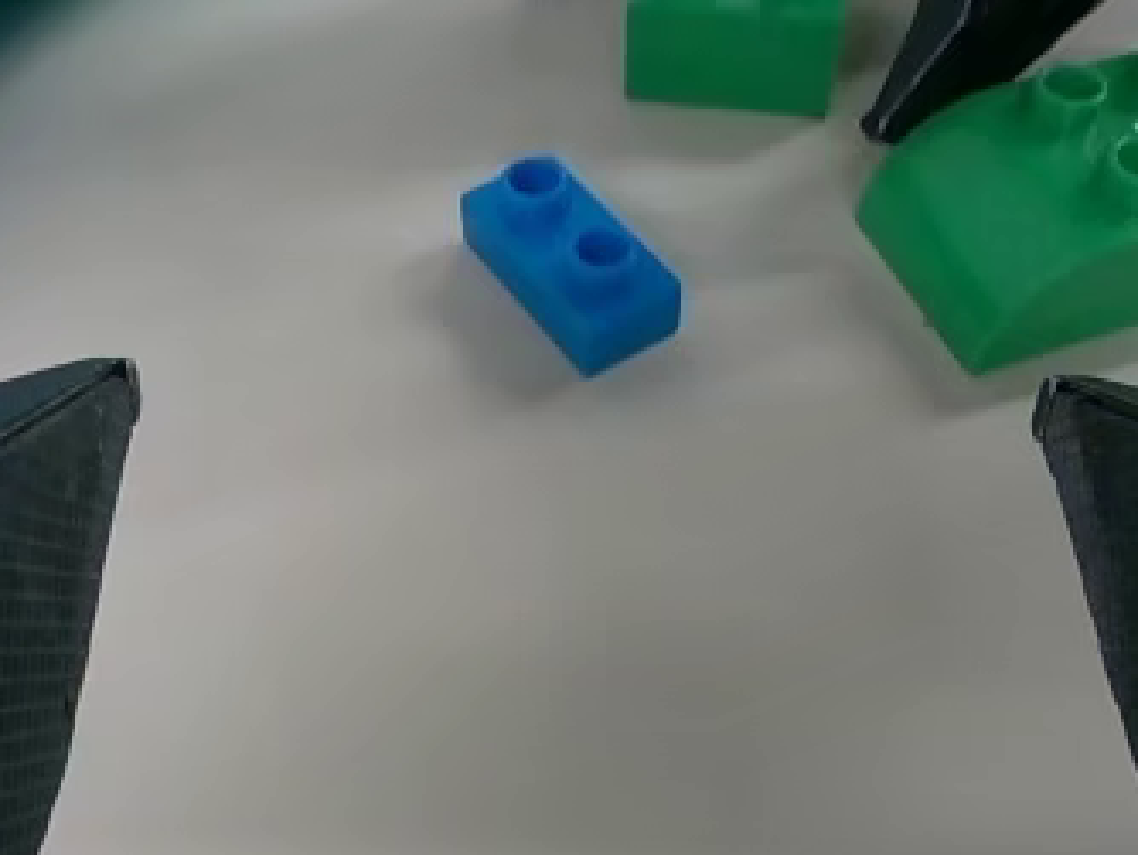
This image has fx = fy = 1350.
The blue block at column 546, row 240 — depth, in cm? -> About 17.9 cm
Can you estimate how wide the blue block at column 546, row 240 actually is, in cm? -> About 1.6 cm
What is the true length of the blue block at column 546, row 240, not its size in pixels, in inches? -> About 1.2 in
